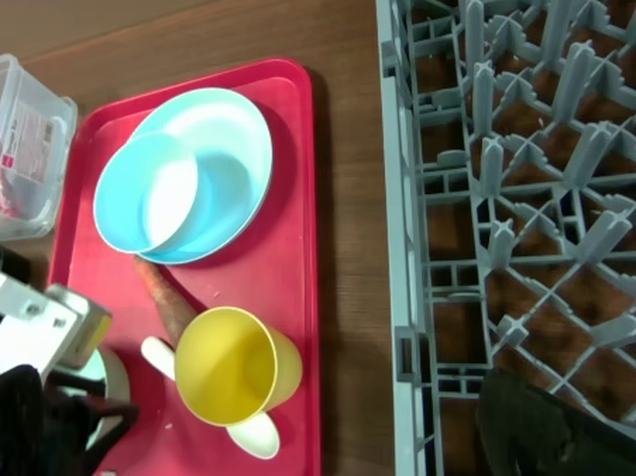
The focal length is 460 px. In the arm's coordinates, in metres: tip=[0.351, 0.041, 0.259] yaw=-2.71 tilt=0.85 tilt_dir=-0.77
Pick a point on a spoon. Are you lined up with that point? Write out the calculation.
Spoon: pixel (260, 434)
Spot straight below the gripper: (405, 388)
Offset right in the picture ≈ -0.111 m
Offset up in the picture ≈ -0.033 m
Picture right, in the arm's axes = (cos(yaw), sin(yaw)) = (cos(-2.71), sin(-2.71)) = (-0.908, -0.418)
Picture up, in the arm's axes = (-sin(yaw), cos(yaw)) = (0.418, -0.908)
Move = offset right × picture right + offset up × picture up = -0.111 × (-0.908, -0.418) + (-0.033) × (0.418, -0.908) = (0.087, 0.076) m
Goal = tip + move = (0.351, 0.041) + (0.087, 0.076) = (0.438, 0.117) m
Length of the move = √(0.087² + 0.076²) = 0.116 m
Lined up (within 0.02 m)? 0.116 ≥ 0.02, so no
